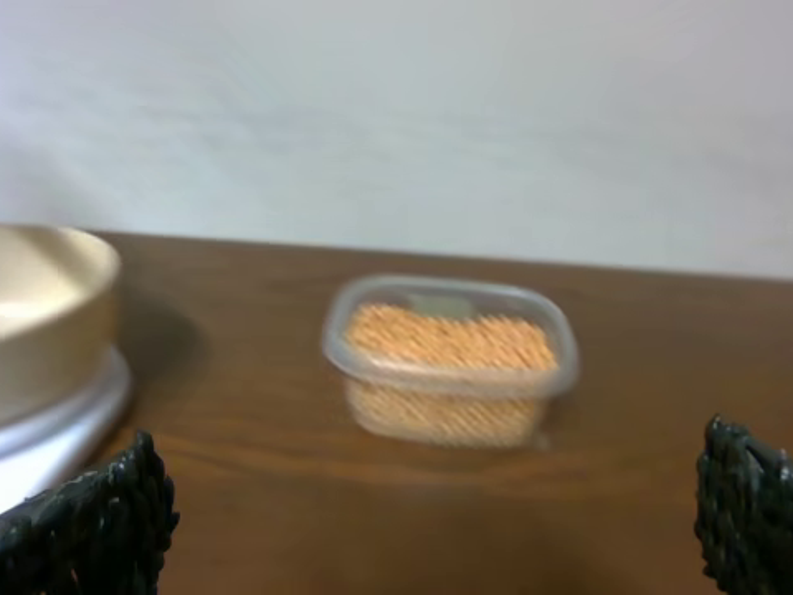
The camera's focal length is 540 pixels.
If the gripper wants to line up with the bowl at (7, 311), which way should it move laterally?
left

Can you tell me whether moving the gripper 50 centimetres forward would leave its fingertips short of the bowl at (7, 311)? Yes or no?
No

